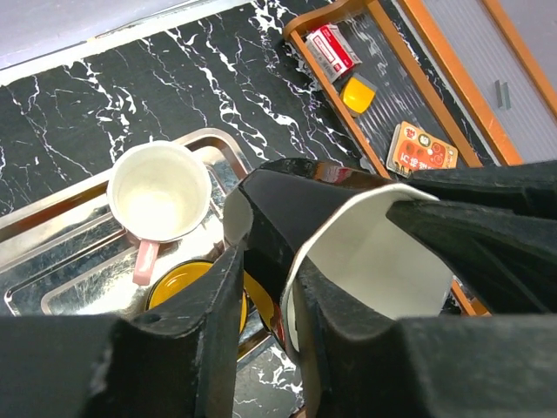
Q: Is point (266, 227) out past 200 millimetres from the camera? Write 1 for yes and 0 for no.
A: 0
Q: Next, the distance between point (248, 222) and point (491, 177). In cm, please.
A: Estimated: 9.5 centimetres.
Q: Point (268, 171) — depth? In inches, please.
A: The depth is 6.6 inches.
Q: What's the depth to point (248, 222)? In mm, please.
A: Estimated at 152 millimetres.
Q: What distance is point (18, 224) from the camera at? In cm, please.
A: 33.1 centimetres or so.
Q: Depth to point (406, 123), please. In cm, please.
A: The camera is 51.7 centimetres from point (406, 123).
